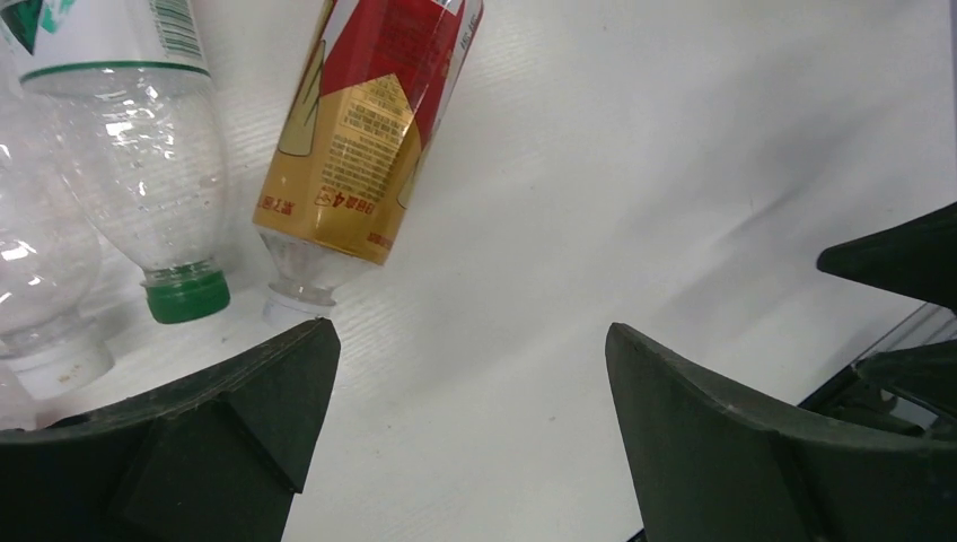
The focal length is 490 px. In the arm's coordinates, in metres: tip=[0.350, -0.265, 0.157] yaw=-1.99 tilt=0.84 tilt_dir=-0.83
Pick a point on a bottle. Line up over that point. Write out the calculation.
Bottle: pixel (107, 55)
Where the gripper would land: (377, 271)
Offset right in the picture ≈ -0.106 m
Offset up in the picture ≈ 0.090 m
Picture right, in the arm's axes = (cos(yaw), sin(yaw)) = (cos(-1.99), sin(-1.99)) = (-0.407, -0.913)
Picture up, in the arm's axes = (-sin(yaw), cos(yaw)) = (0.913, -0.407)
Move = offset right × picture right + offset up × picture up = -0.106 × (-0.407, -0.913) + 0.090 × (0.913, -0.407) = (0.125, 0.060) m
New position = tip + move = (0.350, -0.265) + (0.125, 0.060) = (0.475, -0.205) m
Length of the move = √(0.125² + 0.060²) = 0.139 m
Lined up before the move (within 0.02 m)? 0.139 ≥ 0.02, so no
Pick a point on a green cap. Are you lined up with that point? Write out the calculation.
Green cap: pixel (184, 302)
Where the gripper would land: (377, 271)
Offset right in the picture ≈ -0.091 m
Offset up in the picture ≈ -0.004 m
Picture right, in the arm's axes = (cos(yaw), sin(yaw)) = (cos(-1.99), sin(-1.99)) = (-0.407, -0.913)
Picture up, in the arm's axes = (-sin(yaw), cos(yaw)) = (0.913, -0.407)
Move = offset right × picture right + offset up × picture up = -0.091 × (-0.407, -0.913) + (-0.004) × (0.913, -0.407) = (0.033, 0.085) m
New position = tip + move = (0.350, -0.265) + (0.033, 0.085) = (0.383, -0.180) m
Length of the move = √(0.033² + 0.085²) = 0.091 m
Lined up (within 0.02 m)? 0.091 ≥ 0.02, so no
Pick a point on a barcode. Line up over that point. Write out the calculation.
Barcode: pixel (177, 28)
Where the gripper would land: (377, 271)
Offset right in the picture ≈ -0.085 m
Offset up in the picture ≈ 0.105 m
Picture right, in the arm's axes = (cos(yaw), sin(yaw)) = (cos(-1.99), sin(-1.99)) = (-0.407, -0.913)
Picture up, in the arm's axes = (-sin(yaw), cos(yaw)) = (0.913, -0.407)
Move = offset right × picture right + offset up × picture up = -0.085 × (-0.407, -0.913) + 0.105 × (0.913, -0.407) = (0.130, 0.035) m
New position = tip + move = (0.350, -0.265) + (0.130, 0.035) = (0.480, -0.230) m
Length of the move = √(0.130² + 0.035²) = 0.135 m
Lined up before the move (within 0.02 m)? 0.135 ≥ 0.02, so no
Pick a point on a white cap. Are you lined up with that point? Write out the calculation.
White cap: pixel (58, 369)
Where the gripper would land: (377, 271)
Offset right in the picture ≈ -0.137 m
Offset up in the picture ≈ -0.027 m
Picture right, in the arm's axes = (cos(yaw), sin(yaw)) = (cos(-1.99), sin(-1.99)) = (-0.407, -0.913)
Picture up, in the arm's axes = (-sin(yaw), cos(yaw)) = (0.913, -0.407)
Move = offset right × picture right + offset up × picture up = -0.137 × (-0.407, -0.913) + (-0.027) × (0.913, -0.407) = (0.031, 0.136) m
New position = tip + move = (0.350, -0.265) + (0.031, 0.136) = (0.381, -0.129) m
Length of the move = √(0.031² + 0.136²) = 0.139 m
Lined up (within 0.02 m)? 0.139 ≥ 0.02, so no
